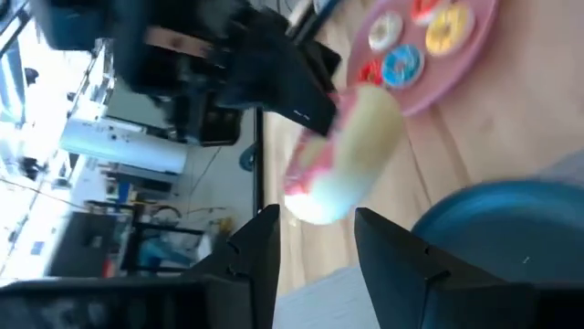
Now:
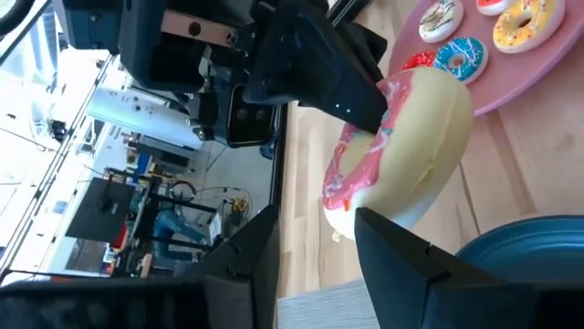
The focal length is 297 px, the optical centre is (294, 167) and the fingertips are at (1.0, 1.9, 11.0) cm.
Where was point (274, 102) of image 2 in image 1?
[241, 107]
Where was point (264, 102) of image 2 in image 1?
[232, 106]
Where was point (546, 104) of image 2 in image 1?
[471, 95]
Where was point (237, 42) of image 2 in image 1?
[213, 55]
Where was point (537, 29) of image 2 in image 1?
[455, 36]
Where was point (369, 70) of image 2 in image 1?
[322, 82]
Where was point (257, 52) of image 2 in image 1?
[232, 65]
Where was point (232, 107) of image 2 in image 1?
[203, 110]
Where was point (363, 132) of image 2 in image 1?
[318, 134]
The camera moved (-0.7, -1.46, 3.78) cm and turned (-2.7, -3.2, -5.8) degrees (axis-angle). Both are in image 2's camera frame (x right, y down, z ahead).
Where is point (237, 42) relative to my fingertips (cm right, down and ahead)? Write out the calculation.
In image 1: (213, 55)
Lens distortion: small
With the camera's turn undone = (213, 55) rotated by (2.7, 3.2, 5.8) degrees = (242, 33)
Parallax in y = 33 - 42 = -9 px, too small to triangulate
Depth ≈ 14.9 cm
Right of the camera = (x - centre x) * depth / focal length = (237 - 294) * 14.9 / 297 = -2.9 cm
Down from the camera = (y - centre y) * depth / focal length = (42 - 167) * 14.9 / 297 = -6.3 cm
Offset = (right, down, depth) - fingertips = (-2.9, -6.3, 14.9) - (1.0, 1.9, 11.0) = (-3.9, -8.2, 3.9) cm
Between the fingers? no
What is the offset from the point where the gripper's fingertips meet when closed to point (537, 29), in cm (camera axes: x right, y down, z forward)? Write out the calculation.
In image 1: (455, 36)
Lens distortion: small
With the camera's turn undone = (455, 36) rotated by (2.7, 3.2, 5.8) degrees = (495, 33)
Parallax in x = 495 - 537 = -42 px
Pixels from centre = 495 - 294 = 201 px
Depth = (focal length * move right - pixels from centre * move ahead) / parallax = (297 * (-0.7) - 201 * 3.78) / (-42) = (-207.9 - 759.78) / (-42) = -967.68 / (-42) = 23.0 cm
Right of the camera ≈ 19.1 cm
Down from the camera ≈ -10.8 cm
Offset = (right, down, depth) - fingertips = (19.1, -10.8, 23.0) - (1.0, 1.9, 11.0) = (18.1, -12.7, 12.0) cm
Between the fingers? no
